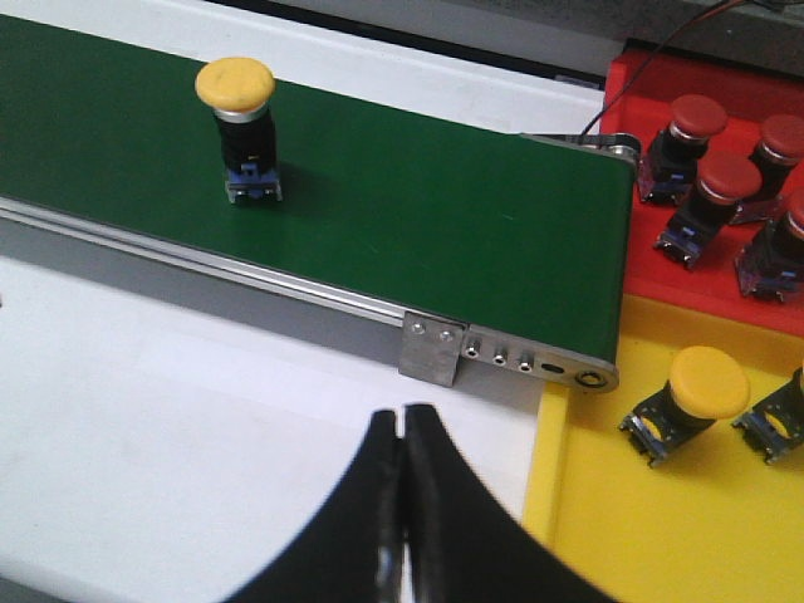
Please work out how wide the yellow button at column 239, row 84 is. Reply in plain English.
=> I'd say 0.037m.
Is the red button at column 699, row 116 small enough across to fit a 0.05m opening?
=> yes
Taking depth into account, what's the distance between the yellow tray at column 705, row 526 and the red button at column 699, row 116? Reply in plain English.
=> Around 0.254m.
When you look at this picture and think about how far things are from the camera, which would you say is nearer, the yellow tray at column 705, row 526 or the red tray at column 751, row 97? Reply in plain English.
=> That's the yellow tray.
What depth does the camera see the red button at column 699, row 116 at? Reply in plain English.
=> 0.410m.
